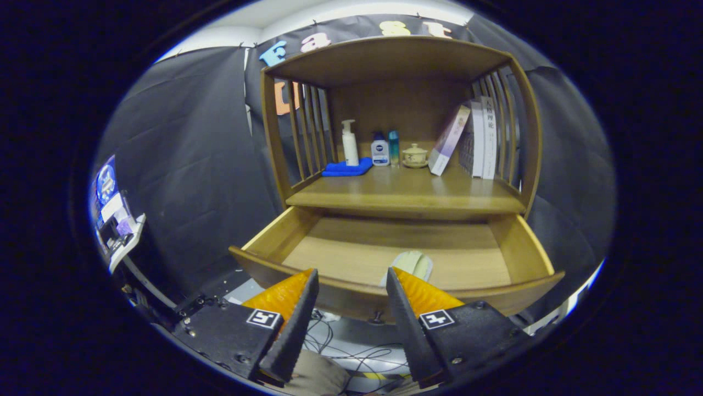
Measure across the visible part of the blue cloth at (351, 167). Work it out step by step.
Actual size: about 17.8 cm
Endpoints: (322, 173), (372, 164)
Size in pixels = sqrt((372 - 322)^2 + (173 - 164)^2) = 51 px
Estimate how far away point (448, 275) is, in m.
0.27
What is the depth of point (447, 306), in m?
0.07
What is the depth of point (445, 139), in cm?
42.1
